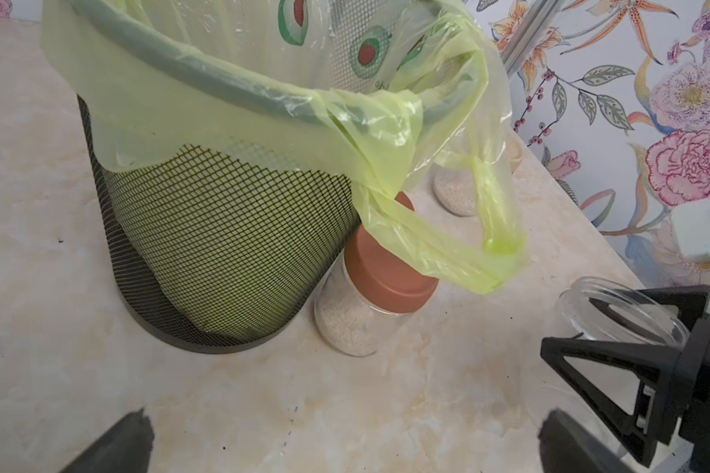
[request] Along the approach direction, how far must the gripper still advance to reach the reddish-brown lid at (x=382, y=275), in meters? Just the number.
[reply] 0.196
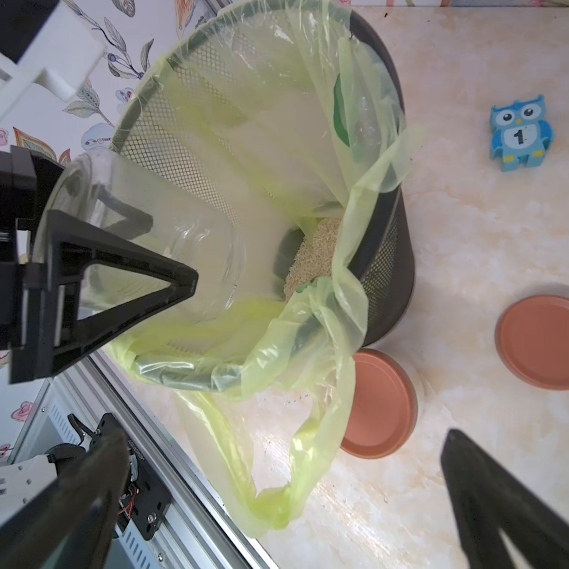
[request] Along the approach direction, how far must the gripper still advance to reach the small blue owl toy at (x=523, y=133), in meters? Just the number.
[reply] 0.307
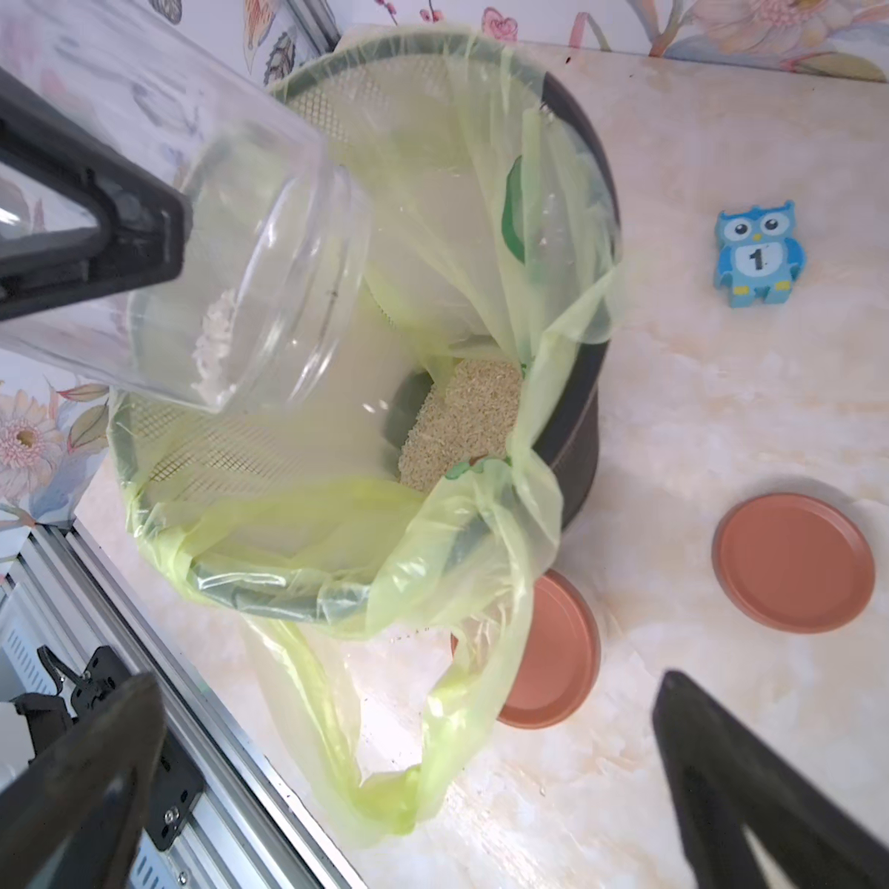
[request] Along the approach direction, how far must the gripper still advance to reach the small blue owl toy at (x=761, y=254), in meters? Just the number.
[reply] 0.318
